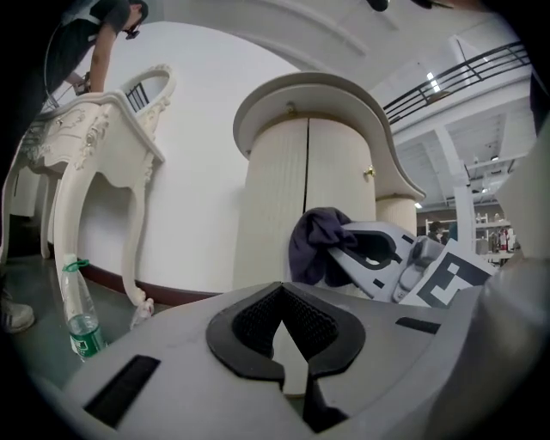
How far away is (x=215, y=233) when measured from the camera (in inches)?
24.33

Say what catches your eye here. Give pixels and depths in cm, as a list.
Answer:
- cloth [317, 245]: 16.6 cm

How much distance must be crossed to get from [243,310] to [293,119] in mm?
345

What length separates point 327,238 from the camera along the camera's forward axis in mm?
156

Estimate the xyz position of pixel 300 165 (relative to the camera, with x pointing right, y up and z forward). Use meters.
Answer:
(0.043, 0.103, 0.235)

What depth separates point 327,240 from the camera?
0.156 meters

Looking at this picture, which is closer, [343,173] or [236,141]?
[343,173]

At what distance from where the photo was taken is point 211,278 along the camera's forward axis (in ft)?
1.967

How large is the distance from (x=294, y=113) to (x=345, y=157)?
0.159 m

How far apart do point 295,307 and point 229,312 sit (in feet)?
0.160

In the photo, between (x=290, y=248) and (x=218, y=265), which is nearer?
(x=290, y=248)

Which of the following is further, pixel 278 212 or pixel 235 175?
pixel 235 175

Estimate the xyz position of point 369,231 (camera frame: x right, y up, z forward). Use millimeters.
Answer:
(124, -17, 155)

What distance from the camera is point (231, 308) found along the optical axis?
0.066m

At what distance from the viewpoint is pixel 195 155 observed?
23.42 inches

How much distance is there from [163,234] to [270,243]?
0.610 metres

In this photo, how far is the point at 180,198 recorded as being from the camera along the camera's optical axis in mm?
562

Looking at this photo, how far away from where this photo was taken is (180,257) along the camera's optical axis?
546mm
